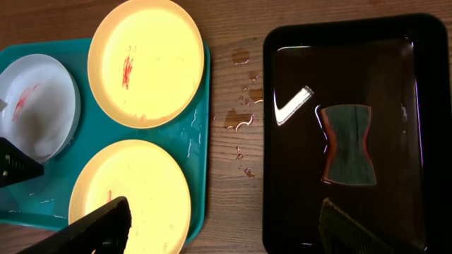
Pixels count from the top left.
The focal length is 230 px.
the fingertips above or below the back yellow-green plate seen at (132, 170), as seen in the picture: below
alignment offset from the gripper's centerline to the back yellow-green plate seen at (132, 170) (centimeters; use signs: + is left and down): (13.5, 12.7)
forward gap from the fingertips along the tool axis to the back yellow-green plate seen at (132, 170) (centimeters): 20.4
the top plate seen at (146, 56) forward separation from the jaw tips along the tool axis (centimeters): 28.2
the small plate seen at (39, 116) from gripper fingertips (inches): 17.1
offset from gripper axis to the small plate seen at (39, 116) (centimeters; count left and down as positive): (31.8, 7.5)
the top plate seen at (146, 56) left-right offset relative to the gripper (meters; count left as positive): 0.118
